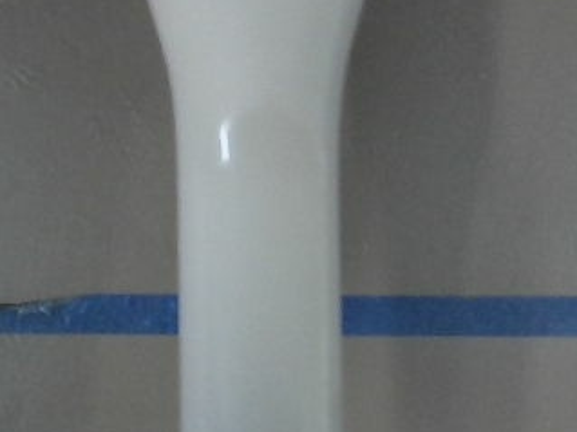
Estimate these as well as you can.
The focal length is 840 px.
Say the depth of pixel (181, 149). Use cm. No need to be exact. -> Looks like 12 cm.
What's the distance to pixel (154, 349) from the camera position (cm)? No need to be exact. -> Maybe 19 cm.
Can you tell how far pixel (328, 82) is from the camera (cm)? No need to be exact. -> About 12 cm from the camera.
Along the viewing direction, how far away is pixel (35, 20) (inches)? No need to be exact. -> It's about 6 in away.
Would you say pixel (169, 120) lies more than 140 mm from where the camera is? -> yes
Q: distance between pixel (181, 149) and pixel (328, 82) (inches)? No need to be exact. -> They're about 1 in apart.
